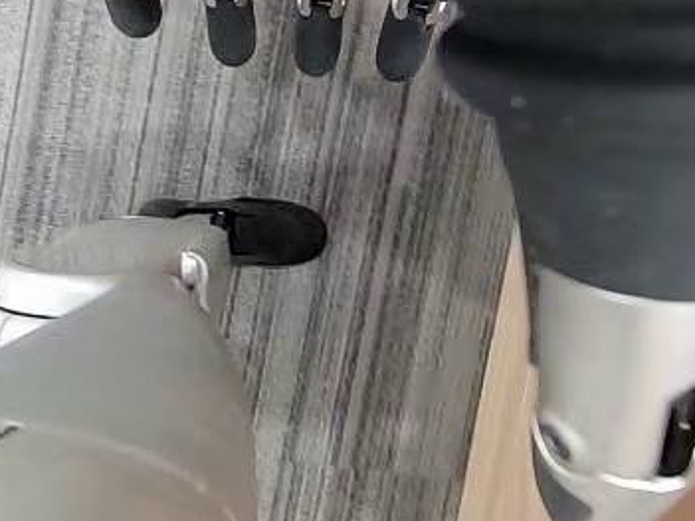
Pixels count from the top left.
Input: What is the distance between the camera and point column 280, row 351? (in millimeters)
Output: Approx. 624 mm.
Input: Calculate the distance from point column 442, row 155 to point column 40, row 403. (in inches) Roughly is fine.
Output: Approx. 21 in.
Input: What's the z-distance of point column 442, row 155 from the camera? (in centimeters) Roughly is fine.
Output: Approx. 64 cm.
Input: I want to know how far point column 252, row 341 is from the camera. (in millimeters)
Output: Approx. 614 mm.
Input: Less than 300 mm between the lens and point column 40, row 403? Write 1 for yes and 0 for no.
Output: 1
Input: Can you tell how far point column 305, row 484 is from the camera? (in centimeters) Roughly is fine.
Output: Approx. 65 cm.
